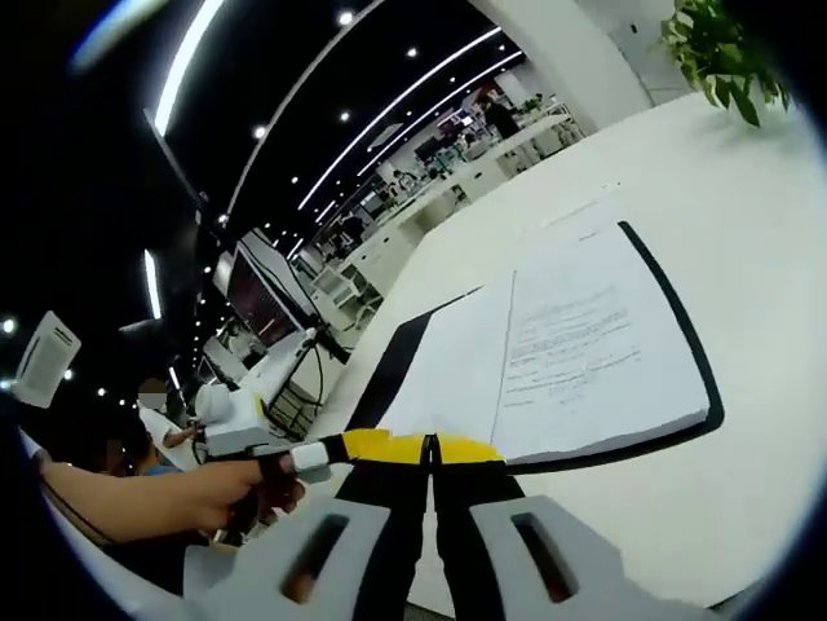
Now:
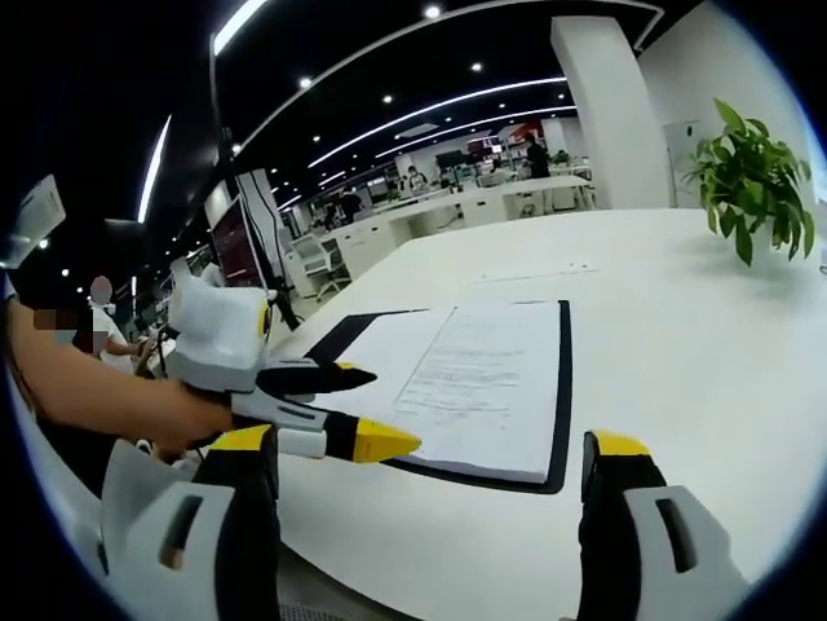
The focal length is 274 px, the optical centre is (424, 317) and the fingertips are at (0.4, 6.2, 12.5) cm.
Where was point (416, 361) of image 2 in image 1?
[502, 342]
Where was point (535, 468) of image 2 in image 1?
[697, 407]
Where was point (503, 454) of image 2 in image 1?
[655, 406]
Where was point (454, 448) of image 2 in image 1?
[596, 423]
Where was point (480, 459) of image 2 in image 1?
[631, 424]
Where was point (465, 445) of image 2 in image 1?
[608, 414]
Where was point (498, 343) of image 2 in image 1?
[582, 288]
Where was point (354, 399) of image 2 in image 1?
[450, 410]
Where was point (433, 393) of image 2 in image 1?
[540, 370]
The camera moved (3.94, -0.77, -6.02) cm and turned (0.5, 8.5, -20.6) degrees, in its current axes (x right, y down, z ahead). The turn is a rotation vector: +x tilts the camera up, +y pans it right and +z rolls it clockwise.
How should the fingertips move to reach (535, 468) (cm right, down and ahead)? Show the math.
In image 1: (697, 407)
Lens distortion: too large to triangulate
Depth by eye ≈ 18.7 cm
Right of the camera ≈ 9.2 cm
Down from the camera ≈ 12.5 cm
Offset = (right, down, depth) - fingertips = (9.2, 12.5, 18.7) - (0.4, 6.2, 12.5) = (8.8, 6.3, 6.2) cm
Between the fingers? no
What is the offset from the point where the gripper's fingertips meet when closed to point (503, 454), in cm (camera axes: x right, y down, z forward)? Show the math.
In image 1: (655, 406)
Lens distortion: too large to triangulate
Depth by eye ≈ 21.1 cm
Right of the camera ≈ 6.9 cm
Down from the camera ≈ 12.0 cm
Offset = (right, down, depth) - fingertips = (6.9, 12.0, 21.1) - (0.4, 6.2, 12.5) = (6.5, 5.8, 8.6) cm
Between the fingers? no
